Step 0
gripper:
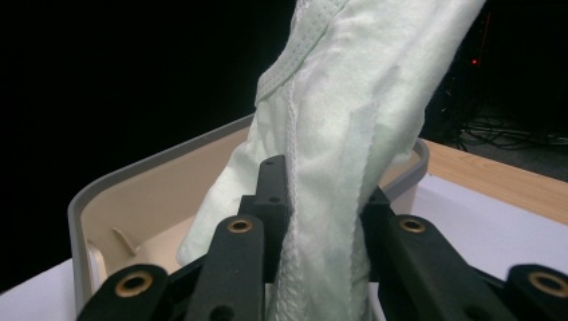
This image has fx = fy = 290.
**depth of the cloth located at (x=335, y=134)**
7.7 centimeters

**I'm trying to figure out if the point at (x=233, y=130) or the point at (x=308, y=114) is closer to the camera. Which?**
the point at (x=308, y=114)

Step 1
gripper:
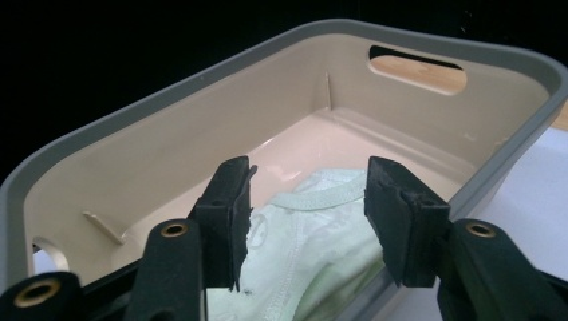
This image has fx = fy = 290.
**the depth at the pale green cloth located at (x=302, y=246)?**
15.8 centimeters

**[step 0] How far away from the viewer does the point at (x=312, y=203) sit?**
7.5 centimeters

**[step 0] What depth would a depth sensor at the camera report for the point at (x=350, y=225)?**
6.9 centimeters

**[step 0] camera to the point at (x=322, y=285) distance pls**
6.6 centimeters

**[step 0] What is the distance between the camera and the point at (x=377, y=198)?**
7.8 centimeters

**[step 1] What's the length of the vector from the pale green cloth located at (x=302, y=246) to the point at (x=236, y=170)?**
8.7 centimeters

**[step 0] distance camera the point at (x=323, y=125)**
7.9 centimeters

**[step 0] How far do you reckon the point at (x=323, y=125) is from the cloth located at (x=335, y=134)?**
0.4 centimeters

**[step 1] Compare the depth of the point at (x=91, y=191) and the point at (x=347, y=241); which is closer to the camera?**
the point at (x=347, y=241)

